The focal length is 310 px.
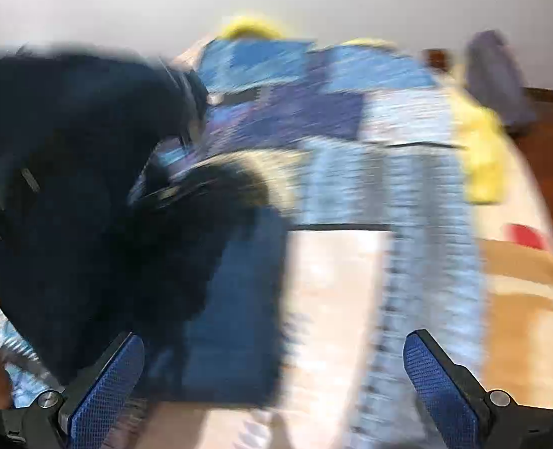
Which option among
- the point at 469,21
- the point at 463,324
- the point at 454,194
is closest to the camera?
the point at 463,324

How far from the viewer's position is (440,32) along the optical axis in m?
1.085

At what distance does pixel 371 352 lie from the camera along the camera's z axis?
20.6 centimetres

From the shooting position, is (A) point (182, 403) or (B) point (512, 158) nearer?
(A) point (182, 403)

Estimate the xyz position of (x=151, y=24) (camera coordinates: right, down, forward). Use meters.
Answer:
(-0.606, -0.999, 1.196)

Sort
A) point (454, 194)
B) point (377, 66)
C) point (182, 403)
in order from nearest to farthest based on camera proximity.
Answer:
point (182, 403) < point (454, 194) < point (377, 66)

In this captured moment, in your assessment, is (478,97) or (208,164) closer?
(208,164)

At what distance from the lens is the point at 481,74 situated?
1006 millimetres

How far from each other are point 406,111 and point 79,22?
1.703m

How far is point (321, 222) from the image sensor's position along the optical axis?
0.290 metres

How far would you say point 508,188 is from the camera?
32.1 cm

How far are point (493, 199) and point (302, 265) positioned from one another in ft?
0.831

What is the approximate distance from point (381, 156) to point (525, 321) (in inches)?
9.16

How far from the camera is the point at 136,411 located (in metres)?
0.217

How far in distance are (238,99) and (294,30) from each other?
91.8 cm

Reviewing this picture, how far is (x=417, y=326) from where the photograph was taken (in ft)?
0.656

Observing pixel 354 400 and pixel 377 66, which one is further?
pixel 377 66

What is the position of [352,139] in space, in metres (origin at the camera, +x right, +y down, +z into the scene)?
(0.094, -0.106, 0.366)

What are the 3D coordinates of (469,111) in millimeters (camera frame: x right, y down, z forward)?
(268, -162, 348)

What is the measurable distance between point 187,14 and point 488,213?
1.463m

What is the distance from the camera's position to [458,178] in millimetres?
286

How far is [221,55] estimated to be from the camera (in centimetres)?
63.2

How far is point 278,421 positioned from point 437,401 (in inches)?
6.06
